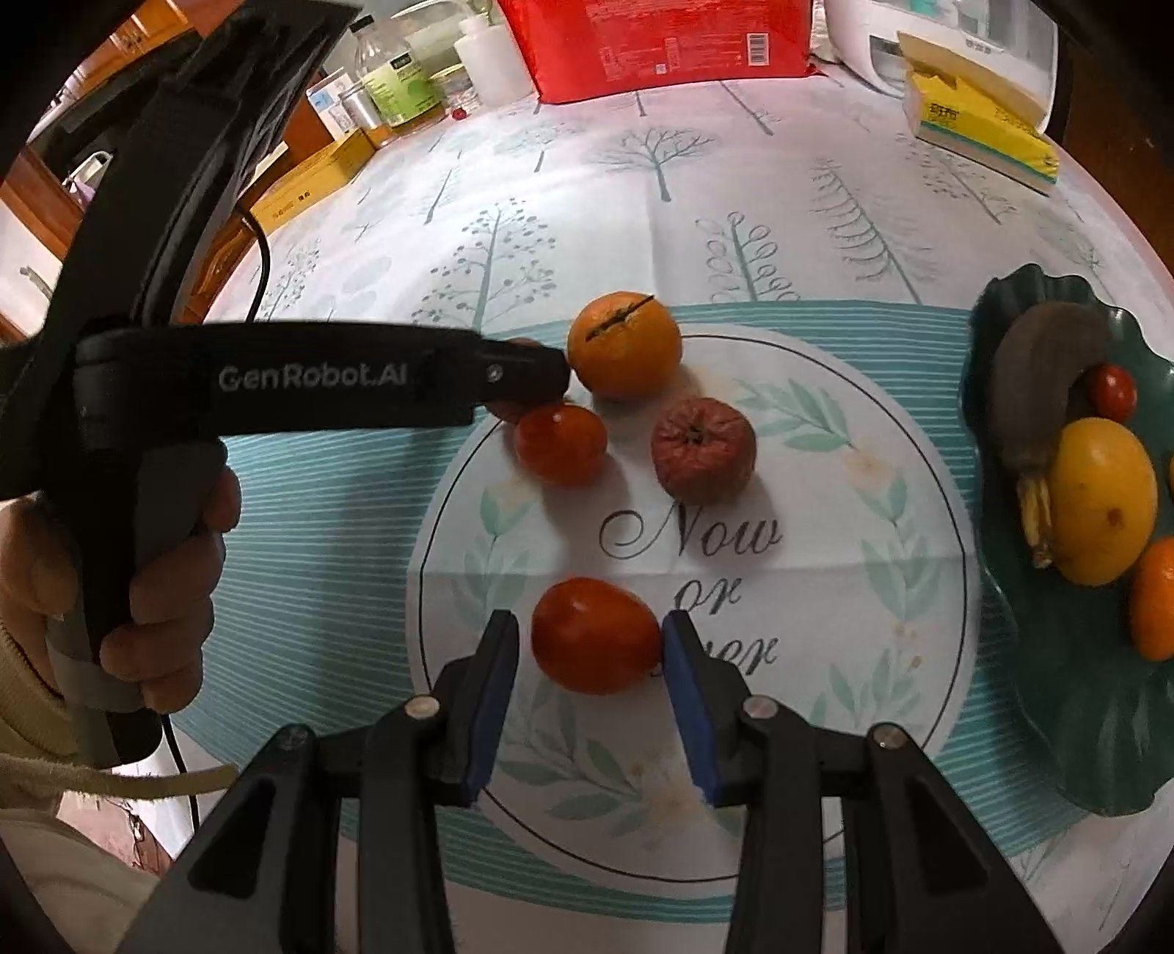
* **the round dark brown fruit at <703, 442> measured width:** 3.1 cm
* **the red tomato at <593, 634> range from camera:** 11.0 cm
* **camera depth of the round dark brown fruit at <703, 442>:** 12.0 cm
